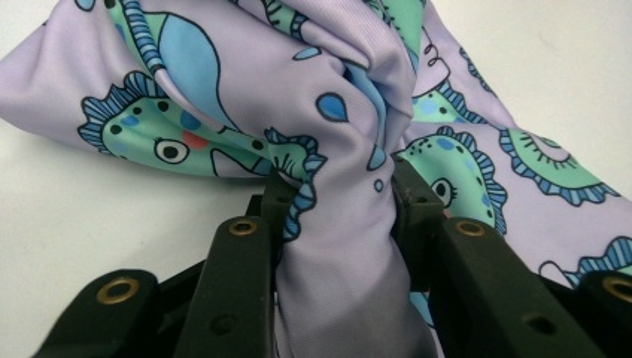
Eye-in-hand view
> Find the depth of the spot at (368, 345). Answer in mm. Return JSON.
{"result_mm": 69}
> Is the spot at (9, 103) in front of the spot at (99, 193), as seen from the camera? Return JSON.
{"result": true}
> Is the spot at (316, 66) at less than 41 millimetres from the camera? Return JSON.
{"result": false}
> Measure the spot at (185, 190) to the spot at (316, 66), straight line. Answer in mm. Return JSON.
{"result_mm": 58}
> What's the z-distance of the spot at (185, 190) from the camera? Answer in mm. Return JSON.
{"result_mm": 102}
> Could you tell me how far apart the spot at (200, 233) and the spot at (142, 266) really are? Answer in mm. Return JSON.
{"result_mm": 18}
